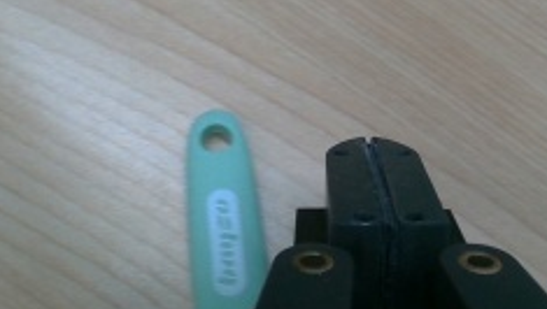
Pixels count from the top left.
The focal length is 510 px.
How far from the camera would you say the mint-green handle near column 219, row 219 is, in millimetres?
123 mm
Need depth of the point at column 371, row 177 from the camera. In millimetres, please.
91 mm
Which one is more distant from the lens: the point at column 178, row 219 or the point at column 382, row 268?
the point at column 178, row 219
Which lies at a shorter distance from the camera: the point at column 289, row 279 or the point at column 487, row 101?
the point at column 289, row 279
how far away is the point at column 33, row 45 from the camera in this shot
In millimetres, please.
144 mm
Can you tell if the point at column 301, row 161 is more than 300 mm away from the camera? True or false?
false
